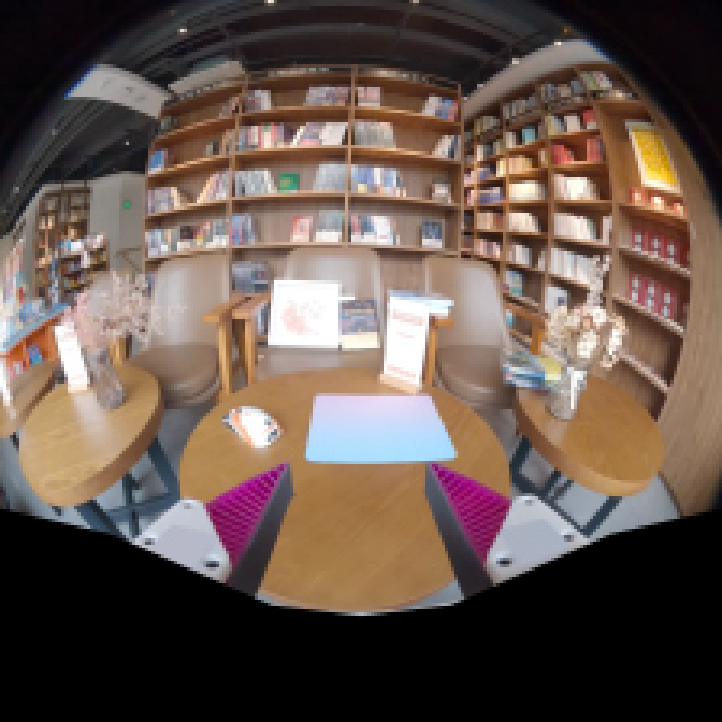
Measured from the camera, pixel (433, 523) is 0.3m away.
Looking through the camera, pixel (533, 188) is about 2.0m away.
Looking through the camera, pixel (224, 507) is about 0.1m away.
